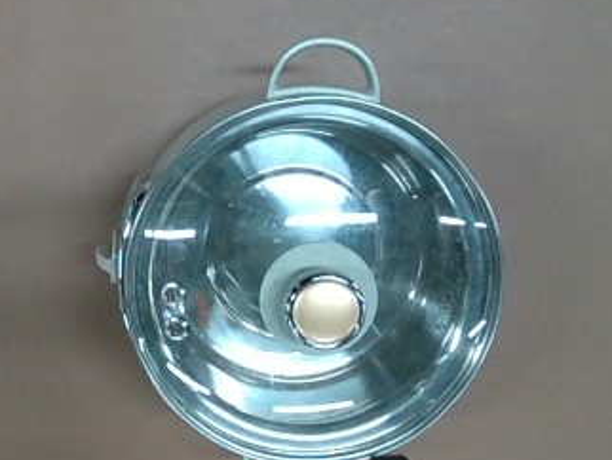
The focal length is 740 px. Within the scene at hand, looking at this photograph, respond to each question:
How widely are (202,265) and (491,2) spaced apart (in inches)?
11.96

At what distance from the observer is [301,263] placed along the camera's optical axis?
1.429 ft

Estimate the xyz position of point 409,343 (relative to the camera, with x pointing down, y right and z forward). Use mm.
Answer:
(81, 73, 550)

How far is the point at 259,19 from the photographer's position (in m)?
0.57

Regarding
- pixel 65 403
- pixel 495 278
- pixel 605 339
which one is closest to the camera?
pixel 495 278

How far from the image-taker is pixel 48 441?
1.988 ft

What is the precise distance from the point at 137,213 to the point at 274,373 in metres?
0.16

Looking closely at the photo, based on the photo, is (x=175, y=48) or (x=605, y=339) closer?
(x=175, y=48)

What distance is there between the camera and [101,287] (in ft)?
1.93

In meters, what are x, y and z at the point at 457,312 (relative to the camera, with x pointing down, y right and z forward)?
(0.057, 0.103, 0.532)

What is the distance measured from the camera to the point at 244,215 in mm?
563

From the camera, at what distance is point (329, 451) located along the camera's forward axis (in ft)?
1.67

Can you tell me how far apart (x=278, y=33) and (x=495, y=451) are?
1.304 ft

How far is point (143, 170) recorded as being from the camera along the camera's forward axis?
1.892 feet

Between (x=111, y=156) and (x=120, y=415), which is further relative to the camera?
(x=120, y=415)

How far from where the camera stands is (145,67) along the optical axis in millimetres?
561

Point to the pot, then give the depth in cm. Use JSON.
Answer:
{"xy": [297, 295], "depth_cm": 43.0}

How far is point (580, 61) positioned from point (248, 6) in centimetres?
26.7
